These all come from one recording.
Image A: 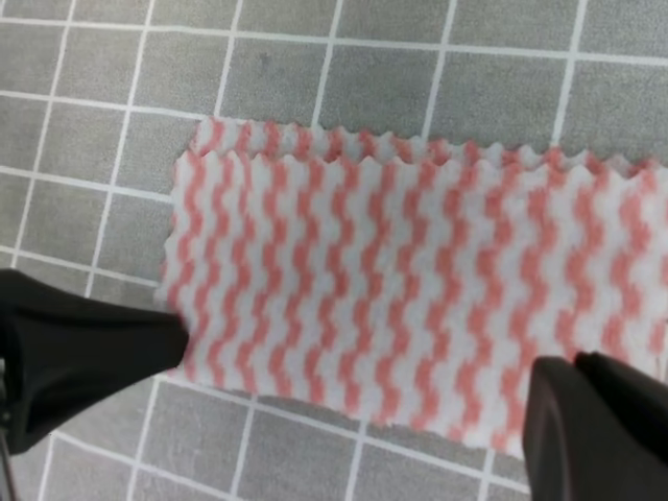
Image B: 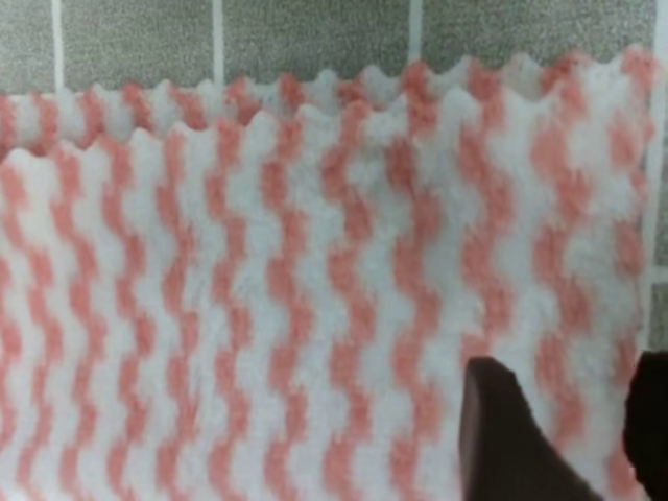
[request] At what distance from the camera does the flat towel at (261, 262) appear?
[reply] 6.1 inches
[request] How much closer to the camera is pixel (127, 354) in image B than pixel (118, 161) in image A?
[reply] 5.2 inches
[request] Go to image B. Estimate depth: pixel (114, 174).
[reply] 6.5 inches
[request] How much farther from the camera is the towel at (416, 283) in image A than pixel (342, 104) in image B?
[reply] 3.9 inches
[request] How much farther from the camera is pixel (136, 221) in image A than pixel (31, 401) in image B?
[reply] 4.4 inches
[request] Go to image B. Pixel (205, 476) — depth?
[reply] 6.4 inches
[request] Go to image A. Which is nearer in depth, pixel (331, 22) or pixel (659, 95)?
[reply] pixel (659, 95)
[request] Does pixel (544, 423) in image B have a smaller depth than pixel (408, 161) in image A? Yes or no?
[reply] yes
